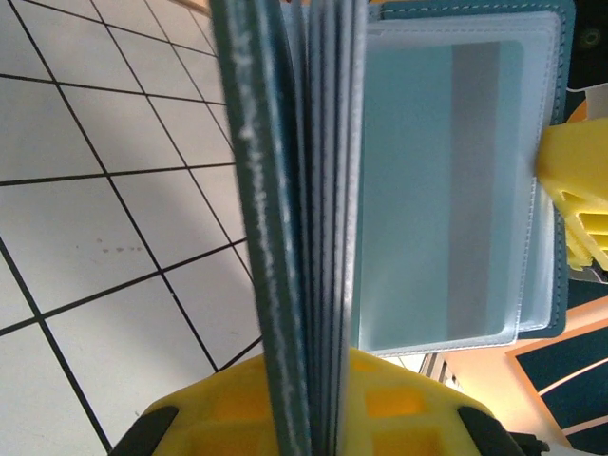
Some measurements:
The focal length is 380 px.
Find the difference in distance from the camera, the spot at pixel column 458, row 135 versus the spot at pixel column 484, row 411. 4.1 cm.
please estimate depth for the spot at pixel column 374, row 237 10.8 cm.
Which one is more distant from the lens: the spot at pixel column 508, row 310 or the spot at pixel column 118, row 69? The spot at pixel column 118, row 69.
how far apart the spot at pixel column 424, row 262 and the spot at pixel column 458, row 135 3.7 cm.
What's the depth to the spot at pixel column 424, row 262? 11.1 cm.
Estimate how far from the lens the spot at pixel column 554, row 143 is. 10.6 cm.
